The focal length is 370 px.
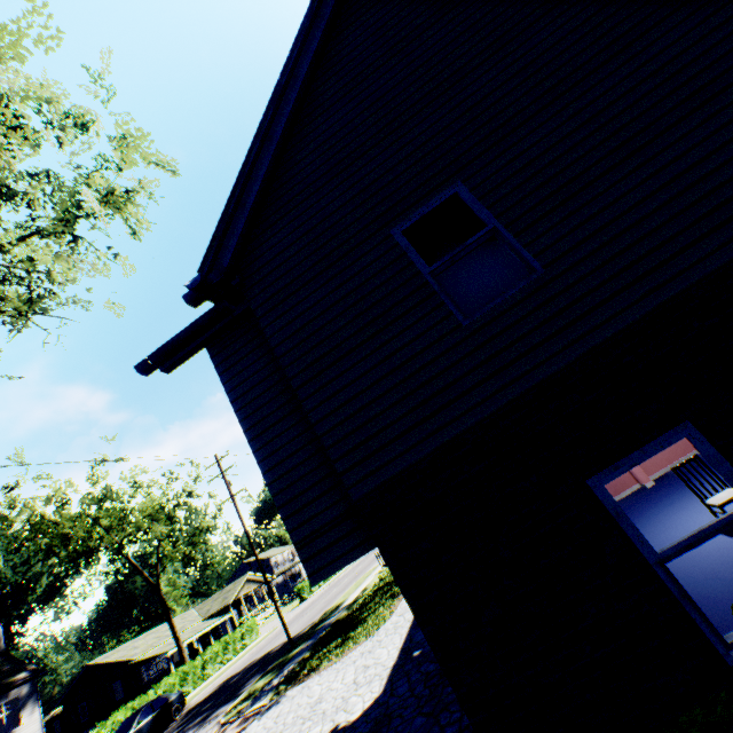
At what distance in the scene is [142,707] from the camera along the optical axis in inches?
792

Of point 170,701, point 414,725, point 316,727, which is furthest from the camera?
point 170,701

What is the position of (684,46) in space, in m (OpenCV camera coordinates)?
(3.55, -3.58, 4.10)

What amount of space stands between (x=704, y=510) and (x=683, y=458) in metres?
4.51

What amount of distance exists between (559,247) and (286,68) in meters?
4.50

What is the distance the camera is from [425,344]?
417 cm

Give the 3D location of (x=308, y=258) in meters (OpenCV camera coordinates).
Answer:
(-0.78, -1.45, 4.92)

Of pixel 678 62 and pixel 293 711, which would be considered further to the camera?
pixel 293 711

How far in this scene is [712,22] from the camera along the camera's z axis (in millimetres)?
4066

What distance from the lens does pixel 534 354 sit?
3809 mm

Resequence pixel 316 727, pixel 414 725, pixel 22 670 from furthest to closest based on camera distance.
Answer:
pixel 22 670 > pixel 316 727 > pixel 414 725

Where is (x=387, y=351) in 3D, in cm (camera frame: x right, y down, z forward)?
(25, -18, 429)

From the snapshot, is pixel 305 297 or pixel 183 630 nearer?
pixel 305 297

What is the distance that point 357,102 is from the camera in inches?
209

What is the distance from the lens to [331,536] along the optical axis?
452 cm

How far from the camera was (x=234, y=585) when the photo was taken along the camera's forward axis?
51469mm

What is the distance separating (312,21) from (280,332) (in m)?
4.59

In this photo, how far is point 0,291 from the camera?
1148 centimetres

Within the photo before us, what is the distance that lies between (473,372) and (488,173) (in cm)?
247

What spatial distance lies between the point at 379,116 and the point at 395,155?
74 cm

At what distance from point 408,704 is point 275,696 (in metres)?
9.05

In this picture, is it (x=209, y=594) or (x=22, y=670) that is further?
(x=209, y=594)

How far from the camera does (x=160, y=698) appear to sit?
2092 centimetres
